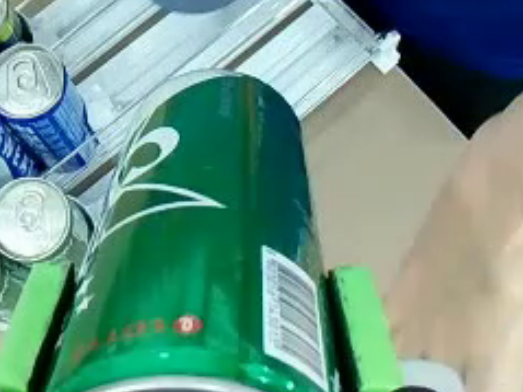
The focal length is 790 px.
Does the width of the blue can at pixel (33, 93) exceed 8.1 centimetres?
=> nope
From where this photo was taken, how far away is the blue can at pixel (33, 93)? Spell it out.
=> forty-nine centimetres
